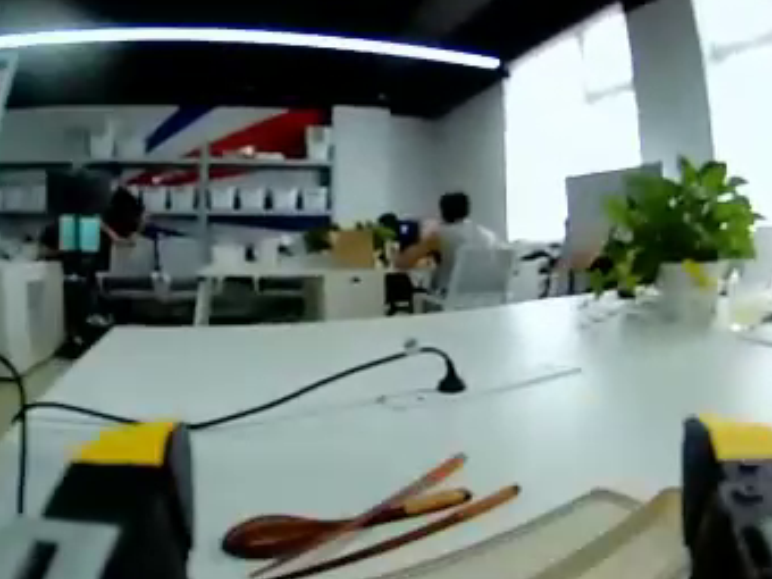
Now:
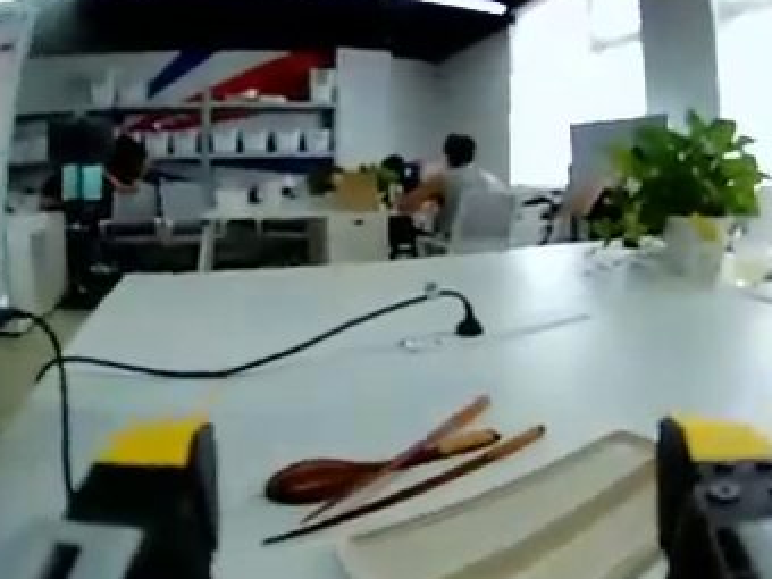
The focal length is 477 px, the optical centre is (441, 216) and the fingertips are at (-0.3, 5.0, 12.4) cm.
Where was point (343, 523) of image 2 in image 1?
out of view
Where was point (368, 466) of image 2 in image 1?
[329, 524]
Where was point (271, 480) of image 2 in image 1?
[227, 534]
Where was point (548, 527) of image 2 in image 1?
out of view
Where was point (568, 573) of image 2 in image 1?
out of view
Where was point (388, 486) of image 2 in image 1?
[347, 545]
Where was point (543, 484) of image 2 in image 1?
[513, 544]
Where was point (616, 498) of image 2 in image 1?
[591, 559]
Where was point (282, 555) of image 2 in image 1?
out of view
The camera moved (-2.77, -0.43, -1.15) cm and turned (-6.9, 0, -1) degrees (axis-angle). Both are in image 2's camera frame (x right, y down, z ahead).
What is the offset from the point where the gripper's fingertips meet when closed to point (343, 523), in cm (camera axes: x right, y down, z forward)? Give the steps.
Match in image 1: out of view, so can't triangulate
Depth by eye ≈ 24.1 cm
Right of the camera ≈ -5.9 cm
Down from the camera ≈ 18.6 cm
From the fingertips = (right, down, depth) - fingertips = (-5.9, 18.6, 24.1) - (-0.3, 5.0, 12.4) = (-5.6, 13.6, 11.7) cm
Between the fingers? no
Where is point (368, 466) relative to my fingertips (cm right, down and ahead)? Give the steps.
Match in image 1: (329, 524)
Lens distortion: too large to triangulate
Depth by eye ≈ 29.5 cm
Right of the camera ≈ -5.0 cm
Down from the camera ≈ 17.4 cm
From the fingertips = (right, down, depth) - fingertips = (-5.0, 17.4, 29.5) - (-0.3, 5.0, 12.4) = (-4.7, 12.4, 17.1) cm
Between the fingers? no
